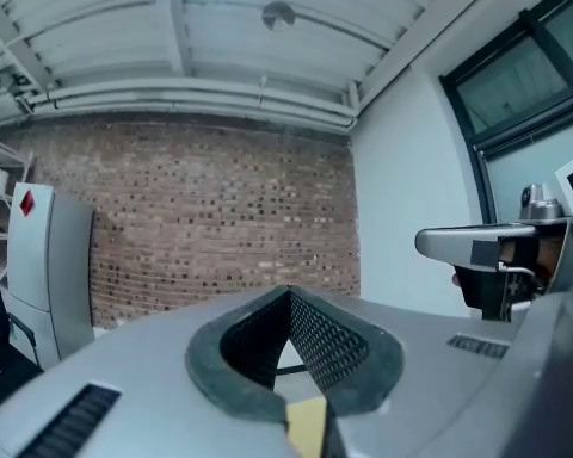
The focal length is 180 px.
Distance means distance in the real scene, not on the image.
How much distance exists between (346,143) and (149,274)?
95.27 inches

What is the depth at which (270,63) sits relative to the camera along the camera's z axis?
1.232 m

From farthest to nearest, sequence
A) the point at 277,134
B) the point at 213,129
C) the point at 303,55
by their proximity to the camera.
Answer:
1. the point at 277,134
2. the point at 213,129
3. the point at 303,55

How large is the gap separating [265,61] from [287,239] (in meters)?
1.670

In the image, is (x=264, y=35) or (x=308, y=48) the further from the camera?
(x=308, y=48)

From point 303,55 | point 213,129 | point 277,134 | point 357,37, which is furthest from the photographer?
point 277,134

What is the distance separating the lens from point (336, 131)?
6.081 ft

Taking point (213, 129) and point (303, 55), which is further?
point (213, 129)

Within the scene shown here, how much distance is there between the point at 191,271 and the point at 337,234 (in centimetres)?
138.9

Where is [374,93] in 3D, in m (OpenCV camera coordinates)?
(0.873, -1.294, 1.350)

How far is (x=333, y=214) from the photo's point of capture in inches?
71.20

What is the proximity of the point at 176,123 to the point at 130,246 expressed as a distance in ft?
4.003

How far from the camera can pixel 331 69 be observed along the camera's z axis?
4.246 ft

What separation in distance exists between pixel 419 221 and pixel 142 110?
2728 mm

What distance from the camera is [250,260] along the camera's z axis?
5.116 feet

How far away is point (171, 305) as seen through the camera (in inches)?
53.23

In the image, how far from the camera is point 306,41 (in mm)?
996

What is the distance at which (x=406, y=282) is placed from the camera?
4.291 ft

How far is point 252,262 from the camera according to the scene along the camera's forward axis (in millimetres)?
1564

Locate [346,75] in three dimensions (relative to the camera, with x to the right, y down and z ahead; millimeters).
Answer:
(616, -1509, 1354)

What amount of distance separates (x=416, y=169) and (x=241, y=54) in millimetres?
1774

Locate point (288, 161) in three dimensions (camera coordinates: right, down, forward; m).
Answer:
(0.018, -0.669, 1.704)

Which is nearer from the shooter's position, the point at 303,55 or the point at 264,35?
the point at 264,35
